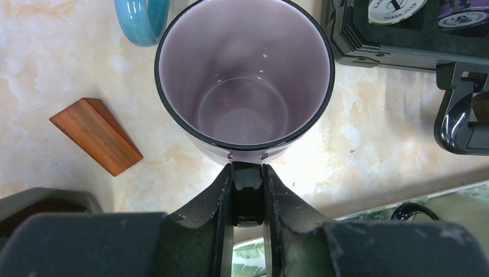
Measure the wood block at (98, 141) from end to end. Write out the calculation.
True size ≈ 6.3 cm
Edges: (71, 105), (121, 171)
Apparent size = sqrt((121 - 71)^2 + (171 - 105)^2) = 83 px
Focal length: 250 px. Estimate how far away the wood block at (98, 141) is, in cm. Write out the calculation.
Distance from the camera = focal length * true size / apparent size = 250 * 6.3 / 83 = 19.0 cm
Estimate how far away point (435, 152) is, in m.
0.247
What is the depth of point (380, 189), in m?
0.244
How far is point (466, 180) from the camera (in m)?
0.255
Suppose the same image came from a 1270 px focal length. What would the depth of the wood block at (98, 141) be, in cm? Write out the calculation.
Distance from the camera = focal length * true size / apparent size = 1270 * 6.3 / 83 = 96.4 cm
